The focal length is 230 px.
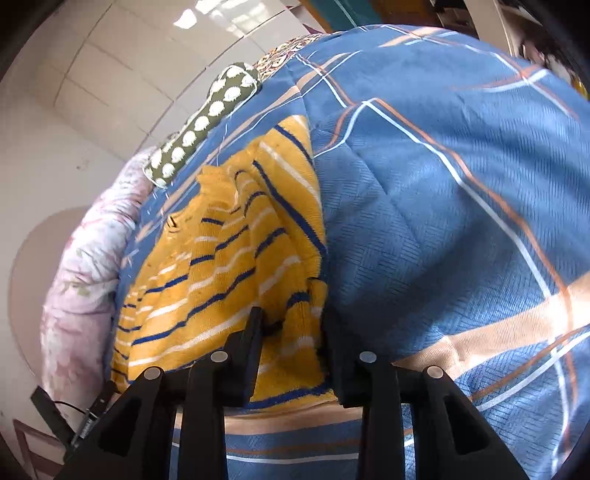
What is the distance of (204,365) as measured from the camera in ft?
0.224

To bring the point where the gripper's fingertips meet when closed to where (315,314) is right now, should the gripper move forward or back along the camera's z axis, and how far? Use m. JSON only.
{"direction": "back", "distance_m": 0.026}

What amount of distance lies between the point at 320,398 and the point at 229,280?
96mm

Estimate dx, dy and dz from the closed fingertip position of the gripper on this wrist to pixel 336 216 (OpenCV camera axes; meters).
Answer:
(0.027, -0.060, 0.010)

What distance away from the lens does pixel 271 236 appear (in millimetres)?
133

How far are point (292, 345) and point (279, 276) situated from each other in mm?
36

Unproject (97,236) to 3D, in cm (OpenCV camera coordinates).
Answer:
(-60.6, -5.3, 51.3)

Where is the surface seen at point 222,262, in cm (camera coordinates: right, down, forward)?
(-5.2, 0.7, 16.4)

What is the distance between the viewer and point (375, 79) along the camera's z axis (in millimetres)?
174

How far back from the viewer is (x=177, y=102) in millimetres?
1492

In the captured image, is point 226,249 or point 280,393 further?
point 226,249

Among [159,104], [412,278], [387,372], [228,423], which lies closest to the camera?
[387,372]

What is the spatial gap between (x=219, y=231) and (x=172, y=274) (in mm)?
76

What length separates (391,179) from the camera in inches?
4.87

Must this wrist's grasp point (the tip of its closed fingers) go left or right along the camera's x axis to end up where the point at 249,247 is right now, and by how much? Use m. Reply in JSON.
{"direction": "left", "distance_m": 0.029}

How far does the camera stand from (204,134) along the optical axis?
480 mm

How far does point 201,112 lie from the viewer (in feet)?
1.473

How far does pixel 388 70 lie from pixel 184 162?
51.7 centimetres

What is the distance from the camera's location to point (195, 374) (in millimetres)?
64

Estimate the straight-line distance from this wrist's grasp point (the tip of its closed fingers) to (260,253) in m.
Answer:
0.041

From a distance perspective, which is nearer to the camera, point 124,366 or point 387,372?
point 387,372

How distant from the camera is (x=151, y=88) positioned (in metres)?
1.288

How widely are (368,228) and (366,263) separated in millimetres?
21

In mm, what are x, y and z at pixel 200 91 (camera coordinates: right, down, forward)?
(-793, -1403, 1471)

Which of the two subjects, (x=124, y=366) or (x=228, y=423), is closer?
(x=228, y=423)

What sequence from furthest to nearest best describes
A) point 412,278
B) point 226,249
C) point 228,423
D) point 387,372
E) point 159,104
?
point 159,104 → point 226,249 → point 228,423 → point 412,278 → point 387,372

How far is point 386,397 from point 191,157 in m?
0.599
